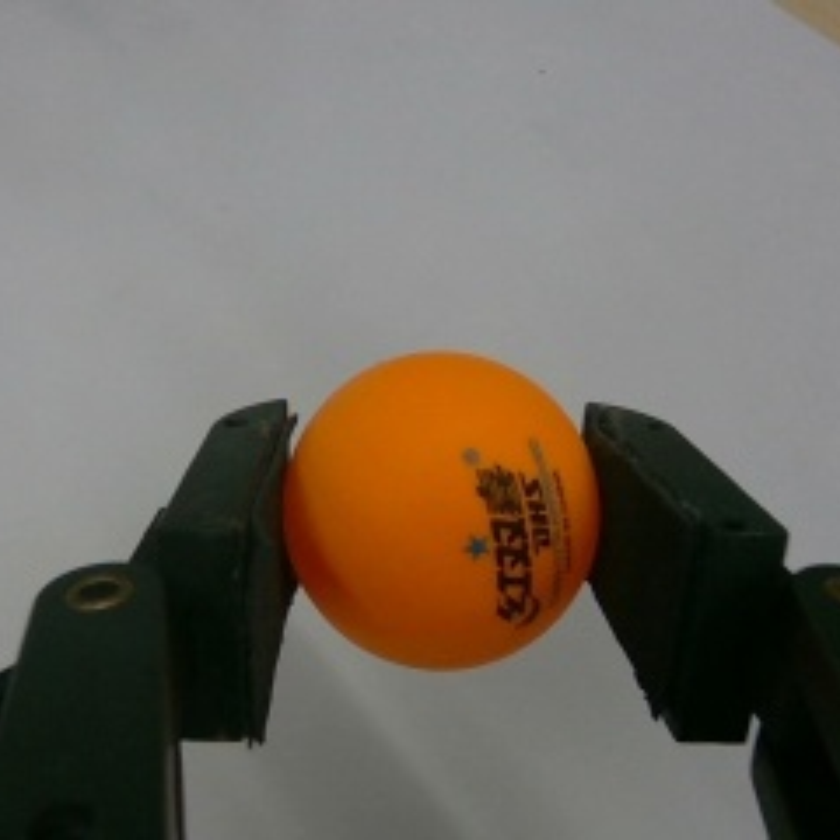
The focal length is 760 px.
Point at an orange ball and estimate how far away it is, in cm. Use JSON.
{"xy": [439, 498], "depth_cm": 7.3}
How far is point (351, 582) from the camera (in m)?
0.079
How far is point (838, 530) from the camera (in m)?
0.192
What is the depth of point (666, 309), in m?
0.218
